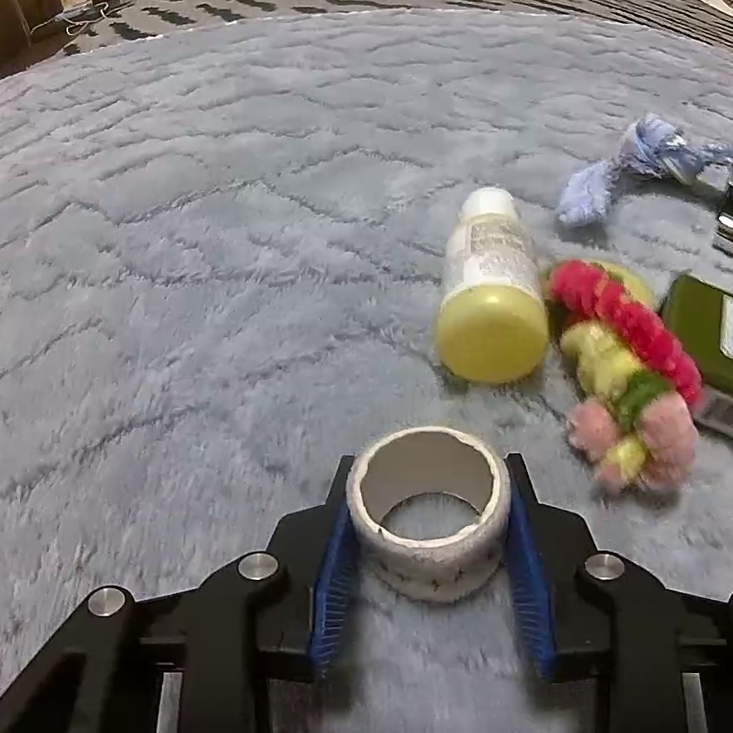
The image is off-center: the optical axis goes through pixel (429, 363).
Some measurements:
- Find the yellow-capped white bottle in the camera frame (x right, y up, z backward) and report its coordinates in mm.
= (15, 11, -133)
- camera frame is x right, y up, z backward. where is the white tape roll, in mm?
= (-1, -42, -120)
